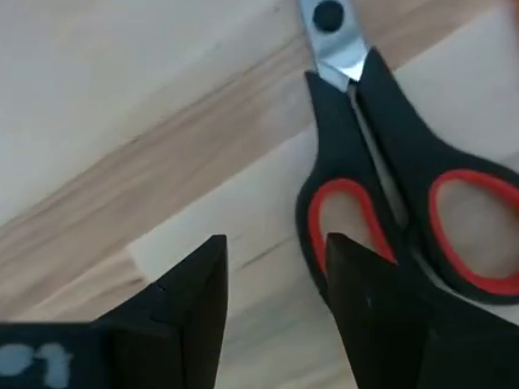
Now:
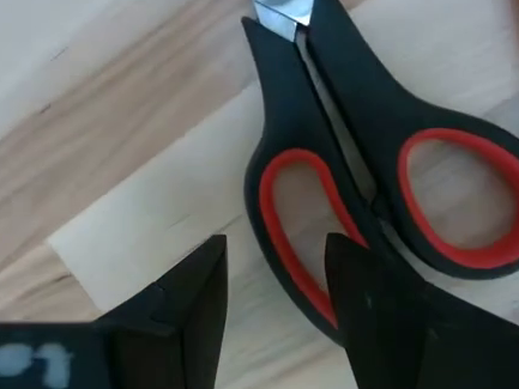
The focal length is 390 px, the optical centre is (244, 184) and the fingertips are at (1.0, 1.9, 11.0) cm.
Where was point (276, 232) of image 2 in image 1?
[320, 252]
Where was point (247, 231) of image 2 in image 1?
[296, 250]
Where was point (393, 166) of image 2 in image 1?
[424, 200]
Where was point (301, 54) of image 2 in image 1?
[351, 102]
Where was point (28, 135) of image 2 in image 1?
[119, 160]
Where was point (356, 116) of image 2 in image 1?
[394, 155]
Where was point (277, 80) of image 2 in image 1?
[330, 121]
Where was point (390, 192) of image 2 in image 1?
[420, 222]
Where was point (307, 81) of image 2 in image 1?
[355, 124]
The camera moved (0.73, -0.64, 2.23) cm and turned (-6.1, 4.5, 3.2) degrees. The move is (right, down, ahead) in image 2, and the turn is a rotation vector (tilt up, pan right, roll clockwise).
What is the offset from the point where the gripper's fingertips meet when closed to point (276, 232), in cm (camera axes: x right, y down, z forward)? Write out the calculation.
Match in image 1: (320, 252)
Lens distortion: small
With the camera's turn undone = (320, 252) rotated by (6.1, -4.5, -3.2) degrees = (290, 206)
Shift in y = 206 − 232 = -26 px
Pixels from centre = 206 − 184 = 22 px
Depth = (focal length × move down − pixels from centre × move ahead) ÷ shift = (390 × (-0.64) − 22 × 2.23) ÷ (-26) = (-249.6 − 49.06) ÷ (-26) = -298.66 ÷ (-26) = 11.5 cm
Right of the camera = (x − centre x) × depth ÷ focal length = (276 − 244) × 11.5 ÷ 390 = 0.9 cm
Down from the camera = (y − centre y) × depth ÷ focal length = (232 − 184) × 11.5 ÷ 390 = 1.4 cm
From the fingertips = (right, down, depth) − fingertips = (0.9, 1.4, 11.5) − (1.0, 1.9, 11.0) = (-0.1, -0.5, 0.5) cm
Between the fingers? maybe
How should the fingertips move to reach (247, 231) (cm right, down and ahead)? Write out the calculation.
Match in image 1: (296, 250)
Lens distortion: small
With the camera's turn undone = (296, 250) rotated by (6.1, -4.5, -3.2) degrees = (267, 205)
Shift in y = 205 − 231 = -26 px
Pixels from centre = 205 − 184 = 21 px
Depth = (focal length × move down − pixels from centre × move ahead) ÷ shift = (390 × (-0.64) − 21 × 2.23) ÷ (-26) = (-249.6 − 46.83) ÷ (-26) = -296.43 ÷ (-26) = 11.4 cm
Right of the camera = (x − centre x) × depth ÷ focal length = (247 − 244) × 11.4 ÷ 390 = 0.1 cm
Down from the camera = (y − centre y) × depth ÷ focal length = (231 − 184) × 11.4 ÷ 390 = 1.4 cm
From the fingertips = (right, down, depth) − fingertips = (0.1, 1.4, 11.4) − (1.0, 1.9, 11.0) = (-0.9, -0.5, 0.4) cm
Between the fingers? maybe
